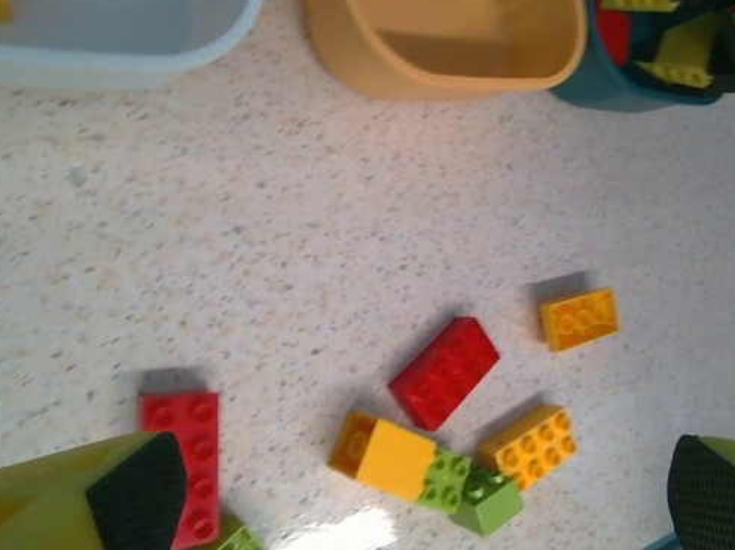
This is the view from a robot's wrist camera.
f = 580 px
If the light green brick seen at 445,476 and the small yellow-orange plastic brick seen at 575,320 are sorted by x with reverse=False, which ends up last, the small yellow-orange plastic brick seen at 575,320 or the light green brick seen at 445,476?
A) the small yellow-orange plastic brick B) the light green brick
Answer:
A
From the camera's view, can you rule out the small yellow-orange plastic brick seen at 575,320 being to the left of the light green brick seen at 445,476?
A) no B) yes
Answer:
B
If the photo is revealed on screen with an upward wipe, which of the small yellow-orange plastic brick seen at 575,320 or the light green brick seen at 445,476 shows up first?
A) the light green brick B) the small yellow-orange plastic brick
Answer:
A
